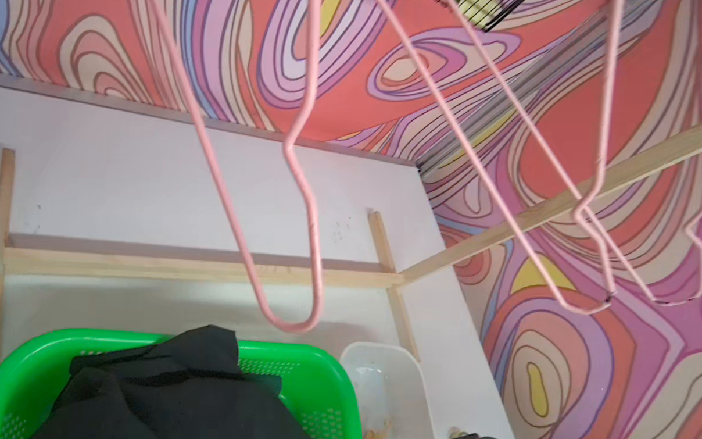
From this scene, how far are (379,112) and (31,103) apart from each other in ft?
1.974

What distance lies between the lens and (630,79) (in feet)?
2.552

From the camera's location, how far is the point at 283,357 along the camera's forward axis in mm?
433

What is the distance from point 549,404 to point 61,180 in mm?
901

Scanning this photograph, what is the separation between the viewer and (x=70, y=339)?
29.6 centimetres

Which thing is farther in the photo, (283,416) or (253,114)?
(253,114)

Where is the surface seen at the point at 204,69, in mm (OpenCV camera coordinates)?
(-230, -217, 595)

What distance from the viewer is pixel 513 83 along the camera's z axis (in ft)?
2.912

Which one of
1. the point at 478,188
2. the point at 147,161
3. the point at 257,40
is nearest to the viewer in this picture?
the point at 147,161

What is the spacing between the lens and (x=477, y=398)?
760 mm

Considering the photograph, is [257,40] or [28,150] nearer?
[28,150]

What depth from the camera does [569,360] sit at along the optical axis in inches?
30.82

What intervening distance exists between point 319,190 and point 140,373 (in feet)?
1.596

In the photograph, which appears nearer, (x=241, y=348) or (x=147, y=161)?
(x=241, y=348)

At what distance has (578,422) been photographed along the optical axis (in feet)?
2.492

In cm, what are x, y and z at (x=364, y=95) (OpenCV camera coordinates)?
(1.6, -21.4, 77.6)

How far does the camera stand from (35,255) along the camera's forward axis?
13.70 inches

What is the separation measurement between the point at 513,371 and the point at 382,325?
0.338 meters

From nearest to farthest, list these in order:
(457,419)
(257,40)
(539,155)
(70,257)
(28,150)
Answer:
(70,257) < (28,150) < (257,40) < (457,419) < (539,155)

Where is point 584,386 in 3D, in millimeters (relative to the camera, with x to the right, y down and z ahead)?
(403, 282, 759)

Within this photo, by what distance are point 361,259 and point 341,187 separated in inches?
5.74

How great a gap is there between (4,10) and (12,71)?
83mm

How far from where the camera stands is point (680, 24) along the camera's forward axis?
74.1 cm
